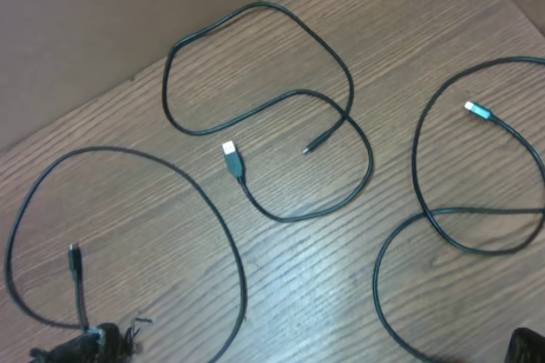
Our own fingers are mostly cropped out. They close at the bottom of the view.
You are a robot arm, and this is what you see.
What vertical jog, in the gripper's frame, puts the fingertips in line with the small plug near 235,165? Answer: down by 6.4 cm
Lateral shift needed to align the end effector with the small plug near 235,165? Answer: left by 9.9 cm
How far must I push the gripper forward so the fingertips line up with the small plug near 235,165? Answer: roughly 33.2 cm
